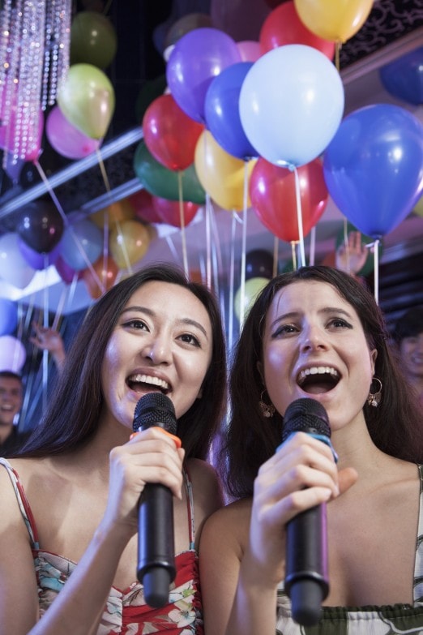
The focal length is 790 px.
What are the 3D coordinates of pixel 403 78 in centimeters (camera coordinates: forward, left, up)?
(390, -94, 117)

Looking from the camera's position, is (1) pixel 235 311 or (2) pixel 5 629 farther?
(1) pixel 235 311

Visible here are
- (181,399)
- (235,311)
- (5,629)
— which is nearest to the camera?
(5,629)

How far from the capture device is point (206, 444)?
178 centimetres

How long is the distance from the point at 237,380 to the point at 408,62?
275 cm

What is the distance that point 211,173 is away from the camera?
3.68 meters

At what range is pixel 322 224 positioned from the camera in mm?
5668

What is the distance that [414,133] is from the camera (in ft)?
9.36

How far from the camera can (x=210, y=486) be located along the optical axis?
5.57 ft

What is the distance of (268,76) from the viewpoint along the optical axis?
9.20ft

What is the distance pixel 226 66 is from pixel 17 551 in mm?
2577

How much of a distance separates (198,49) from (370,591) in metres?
2.63

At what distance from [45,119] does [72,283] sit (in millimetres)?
1259

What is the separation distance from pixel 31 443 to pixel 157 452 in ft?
2.39

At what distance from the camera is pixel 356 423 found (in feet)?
5.19

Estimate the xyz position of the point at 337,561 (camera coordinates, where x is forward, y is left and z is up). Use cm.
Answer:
(146, -23, -45)

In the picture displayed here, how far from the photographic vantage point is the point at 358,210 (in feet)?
9.68

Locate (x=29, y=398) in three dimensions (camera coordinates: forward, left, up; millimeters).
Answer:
(6270, 1435, -639)

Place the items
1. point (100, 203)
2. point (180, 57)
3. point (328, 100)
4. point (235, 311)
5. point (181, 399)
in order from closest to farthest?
point (181, 399), point (328, 100), point (180, 57), point (235, 311), point (100, 203)

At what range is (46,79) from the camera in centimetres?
420

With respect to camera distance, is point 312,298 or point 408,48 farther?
point 408,48

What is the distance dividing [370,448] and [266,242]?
178 inches
